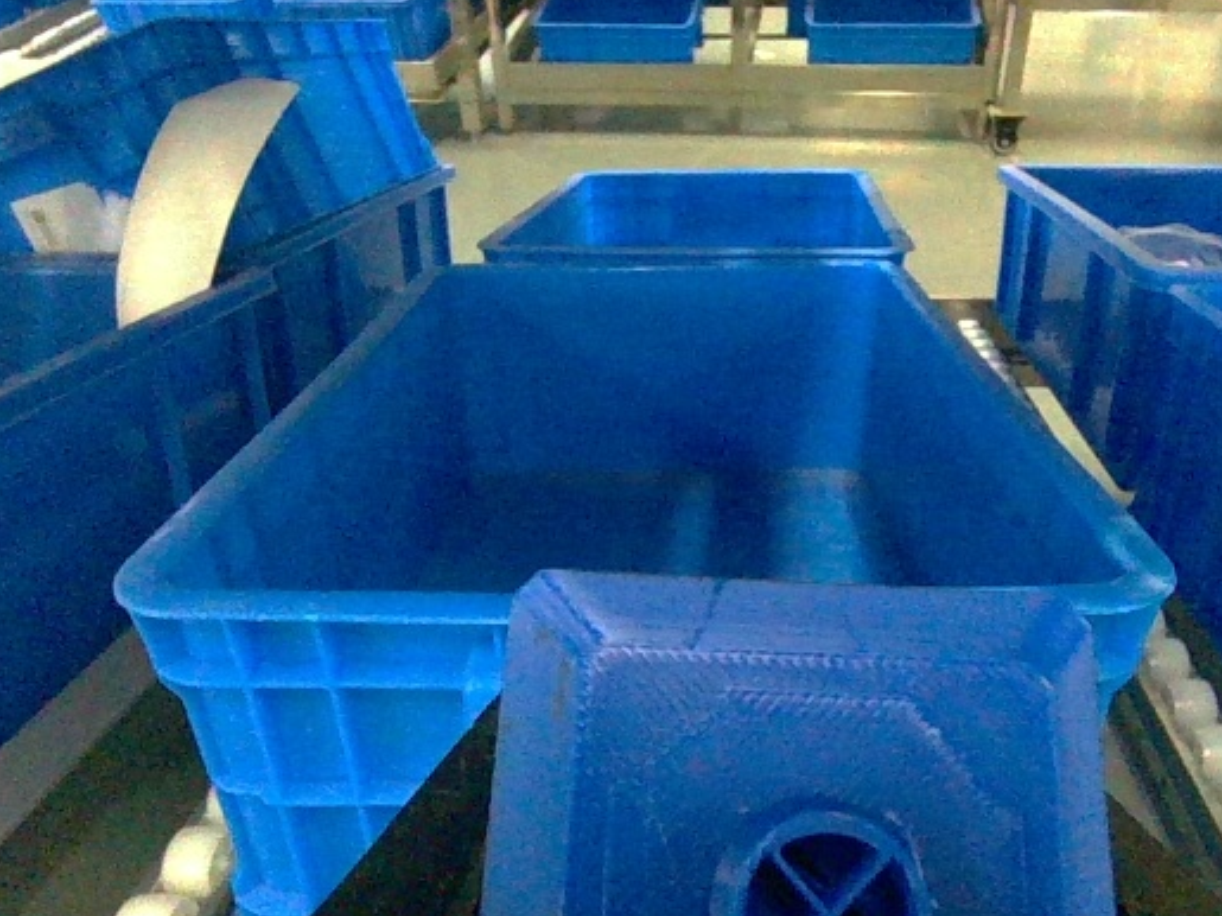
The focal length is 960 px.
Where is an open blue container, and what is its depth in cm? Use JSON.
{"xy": [307, 608], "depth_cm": 26.9}
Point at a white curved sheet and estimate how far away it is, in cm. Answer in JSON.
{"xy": [188, 191], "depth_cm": 62.2}
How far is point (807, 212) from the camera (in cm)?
105.8
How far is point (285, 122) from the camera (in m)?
0.753
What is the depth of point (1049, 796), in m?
0.061
